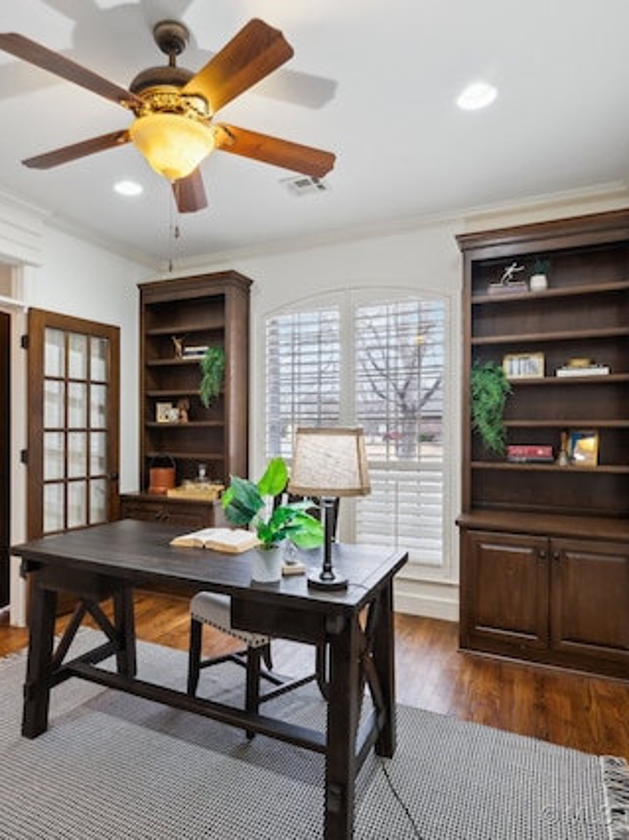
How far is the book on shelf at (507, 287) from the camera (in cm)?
347.5
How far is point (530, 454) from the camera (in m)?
3.424
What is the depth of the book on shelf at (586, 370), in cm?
322.9
